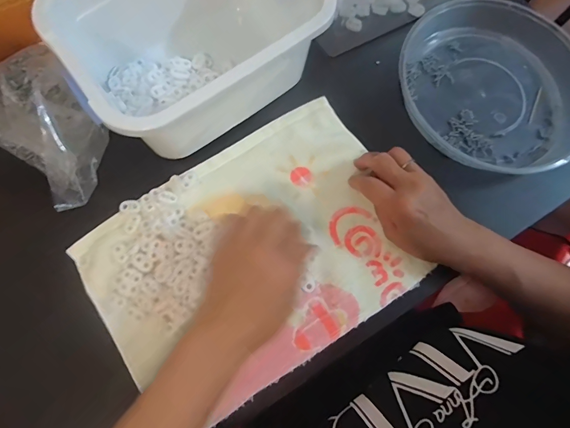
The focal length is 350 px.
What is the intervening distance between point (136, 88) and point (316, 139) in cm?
21.2

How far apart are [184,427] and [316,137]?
1.025 feet

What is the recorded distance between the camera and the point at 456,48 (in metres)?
0.466

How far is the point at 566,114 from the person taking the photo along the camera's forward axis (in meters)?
0.440

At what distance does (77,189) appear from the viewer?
33.3 centimetres

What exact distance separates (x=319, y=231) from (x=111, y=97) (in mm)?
271

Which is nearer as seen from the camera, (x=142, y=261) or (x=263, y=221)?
(x=263, y=221)

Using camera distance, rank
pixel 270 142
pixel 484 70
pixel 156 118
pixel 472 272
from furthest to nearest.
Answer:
pixel 484 70 > pixel 270 142 > pixel 472 272 > pixel 156 118

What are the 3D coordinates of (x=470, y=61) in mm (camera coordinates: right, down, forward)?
(245, -202, 461)

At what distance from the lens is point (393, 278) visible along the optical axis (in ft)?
1.266

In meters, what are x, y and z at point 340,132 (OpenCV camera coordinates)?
(0.067, -0.099, 0.424)

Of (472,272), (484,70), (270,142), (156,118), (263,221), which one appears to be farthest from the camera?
(484,70)

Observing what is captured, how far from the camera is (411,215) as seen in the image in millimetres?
342

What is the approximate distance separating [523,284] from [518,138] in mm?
186

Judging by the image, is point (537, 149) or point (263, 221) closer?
point (263, 221)

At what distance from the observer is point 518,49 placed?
46.7 cm

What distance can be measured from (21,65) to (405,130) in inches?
17.83

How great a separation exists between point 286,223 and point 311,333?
0.117 m

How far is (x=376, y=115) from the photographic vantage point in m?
0.445

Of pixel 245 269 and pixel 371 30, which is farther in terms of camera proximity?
pixel 371 30

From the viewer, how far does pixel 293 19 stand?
0.380 metres

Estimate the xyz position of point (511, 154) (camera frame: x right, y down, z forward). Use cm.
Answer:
(27.4, -7.2, 43.1)

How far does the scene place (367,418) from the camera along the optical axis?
0.983 ft
